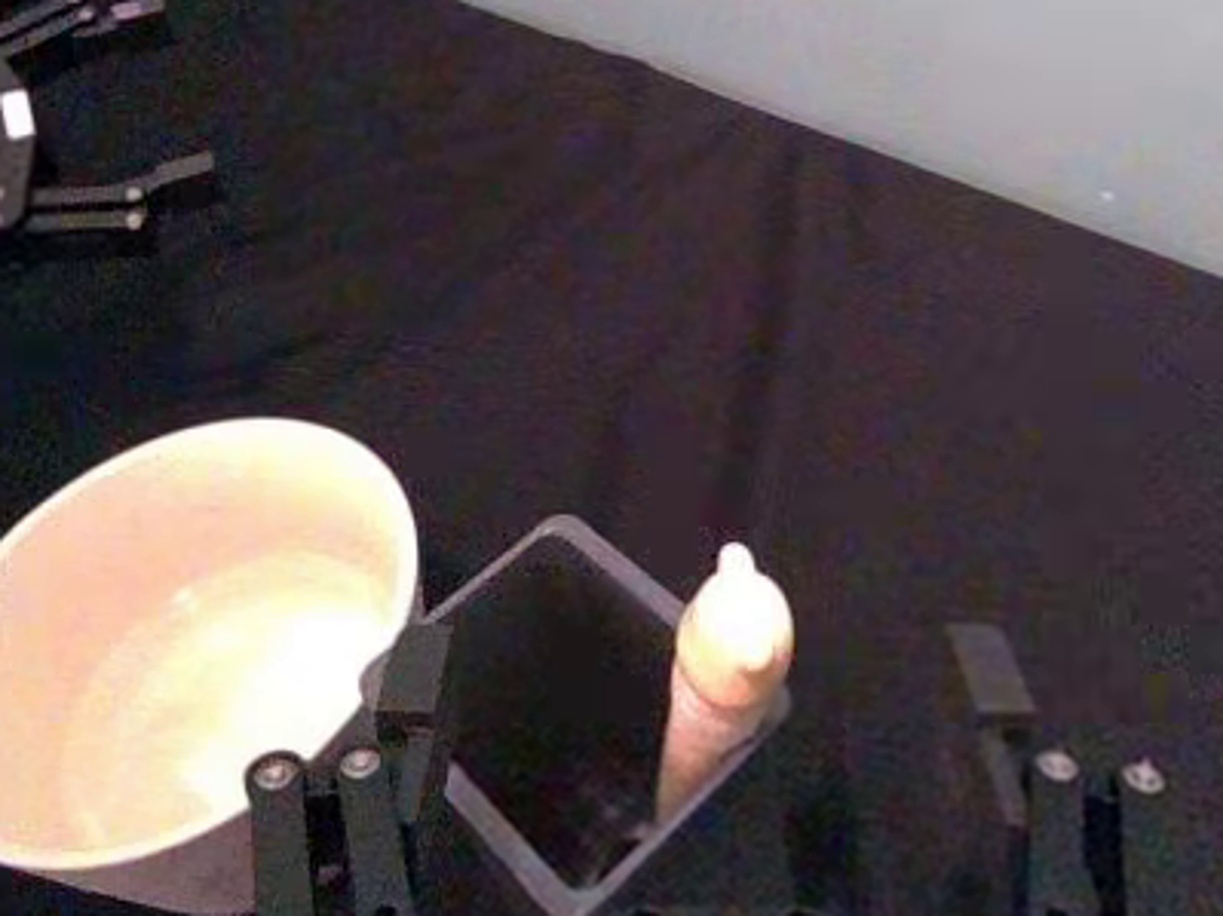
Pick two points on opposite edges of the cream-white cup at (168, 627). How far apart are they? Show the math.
Physical size ≈ 12.8 cm
Endpoints: (34, 872), (281, 421)
Apparent size = √((281 - 34)² + (872 - 421)²) = 514 px
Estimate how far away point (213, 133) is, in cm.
63.8
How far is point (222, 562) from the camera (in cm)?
36.5
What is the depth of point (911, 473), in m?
0.38
